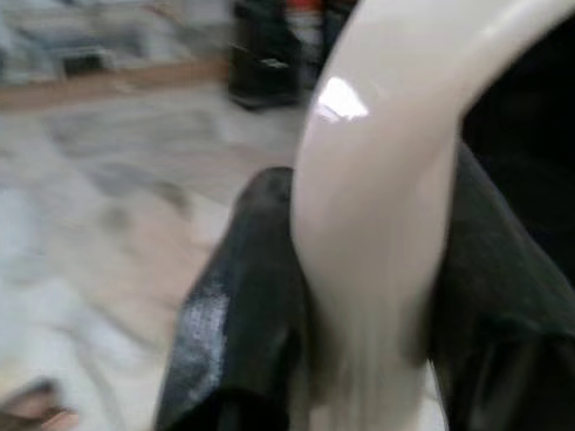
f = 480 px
1. So is the point at (387, 357) further from the camera than 5 centimetres, would you say? True or false?
true
2. the point at (358, 266) further than 3.4 centimetres from cam
True or false?
true
3. Straight-line distance, the point at (435, 314) to the point at (89, 332)?
104.5 centimetres
4. how far between the point at (483, 14) and the point at (387, 357)
5.8 centimetres
5. Which is more close to camera, the point at (433, 118) or the point at (108, 335)?
the point at (433, 118)
6. Find the depth of the point at (89, 332).
99.5 centimetres
7. How far from the camera would you say the point at (483, 14) is?
7.7 centimetres
8. How far does the camera sit from the point at (435, 314)?
6.6 centimetres
